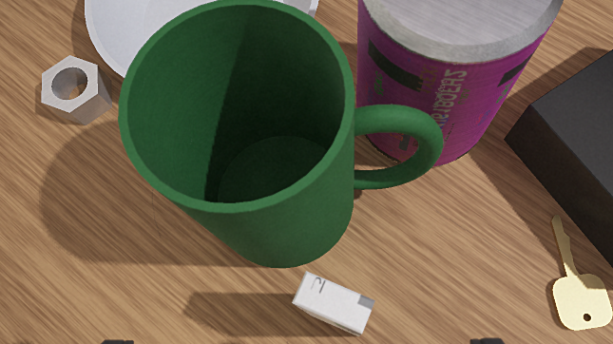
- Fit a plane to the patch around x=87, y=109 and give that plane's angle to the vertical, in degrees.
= 0
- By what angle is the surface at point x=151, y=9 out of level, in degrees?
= 1
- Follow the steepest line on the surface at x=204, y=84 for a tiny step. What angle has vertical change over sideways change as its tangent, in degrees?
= 90
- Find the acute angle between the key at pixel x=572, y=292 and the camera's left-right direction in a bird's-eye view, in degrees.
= 82
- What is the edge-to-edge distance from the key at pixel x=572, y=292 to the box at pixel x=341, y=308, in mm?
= 93
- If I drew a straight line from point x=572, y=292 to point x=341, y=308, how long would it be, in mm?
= 140
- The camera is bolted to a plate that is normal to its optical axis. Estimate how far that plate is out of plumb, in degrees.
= 69
